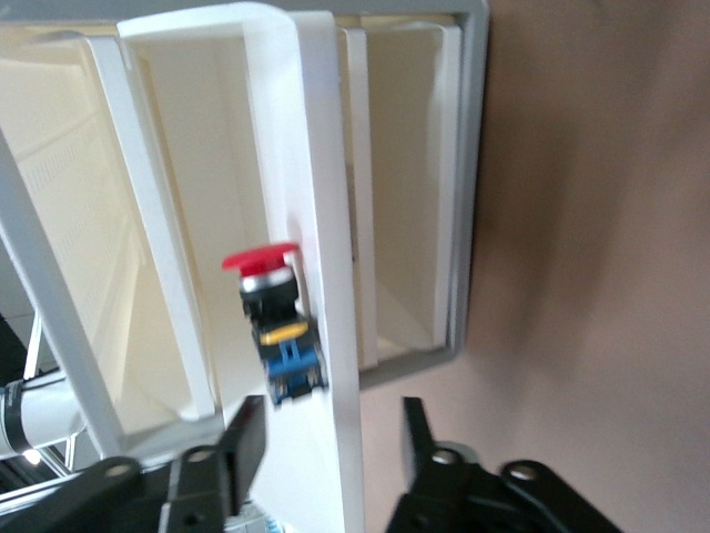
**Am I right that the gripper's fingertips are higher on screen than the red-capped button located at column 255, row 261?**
No.

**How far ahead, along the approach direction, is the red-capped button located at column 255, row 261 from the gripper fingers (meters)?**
Approximately 0.037 meters.

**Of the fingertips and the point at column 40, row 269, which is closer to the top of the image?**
The point at column 40, row 269.

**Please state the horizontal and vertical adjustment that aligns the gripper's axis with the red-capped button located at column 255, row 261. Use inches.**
Left 1.4 inches, up 2.5 inches.

